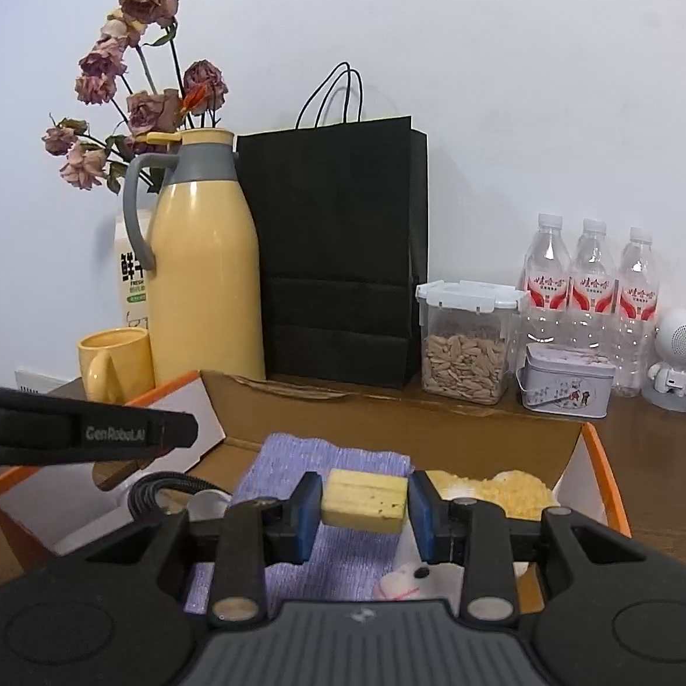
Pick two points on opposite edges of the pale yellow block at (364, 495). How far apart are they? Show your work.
Actual span ≈ 2.0 cm
Edge pixels: (360, 529), (367, 472)
Span in pixels = √((367 - 360)² + (529 - 472)²) = 57 px
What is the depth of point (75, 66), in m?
0.641
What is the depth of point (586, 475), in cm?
24.4
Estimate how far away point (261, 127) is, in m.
0.592
